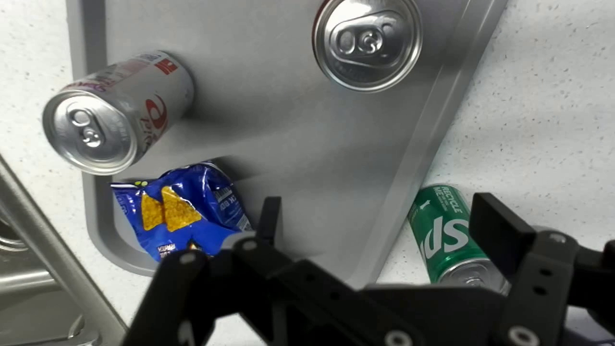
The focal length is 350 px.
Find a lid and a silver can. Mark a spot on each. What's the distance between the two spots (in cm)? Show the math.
Lid: pixel (90, 135), depth ≈ 20.4 cm
Silver can: pixel (112, 112), depth ≈ 19.8 cm
Gap in the image plane ≈ 2.0 cm
Depth gap = 20.4 − 19.8 = 0.6 cm
Straight-line distance = √(gap in the image plane² + depth gap²) = √(2.0² + 0.6²) = 2.1 cm
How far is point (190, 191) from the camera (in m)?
0.303
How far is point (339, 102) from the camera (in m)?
0.299
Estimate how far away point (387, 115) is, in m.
0.304
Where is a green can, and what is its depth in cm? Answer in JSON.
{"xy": [458, 263], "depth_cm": 24.9}
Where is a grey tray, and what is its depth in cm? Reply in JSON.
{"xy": [332, 147], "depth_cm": 32.0}
